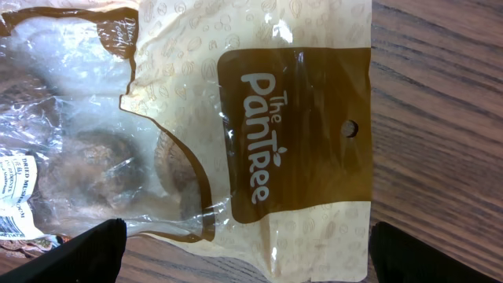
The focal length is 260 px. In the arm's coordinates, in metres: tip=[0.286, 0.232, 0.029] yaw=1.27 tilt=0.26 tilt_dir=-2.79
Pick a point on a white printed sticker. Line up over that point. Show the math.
White printed sticker: pixel (18, 166)
Where the gripper would land: (253, 218)
Gap right in the picture ≈ -0.119 m
Gap up in the picture ≈ 0.013 m
Picture right, in the arm's axes = (cos(yaw), sin(yaw)) = (cos(1.27), sin(1.27)) = (0.296, 0.955)
Picture up, in the arm's axes = (-sin(yaw), cos(yaw)) = (-0.955, 0.296)
Move = gap right × picture right + gap up × picture up = -0.119 × (0.296, 0.955) + 0.013 × (-0.955, 0.296) = (-0.048, -0.110) m
Goal = tip + move = (0.286, 0.232) + (-0.048, -0.110) = (0.238, 0.122) m
Distance to move = √((-0.048)² + (-0.110)²) = 0.120 m
Lined up to begin with (within 0.02 m)? 0.120 ≥ 0.02, so no
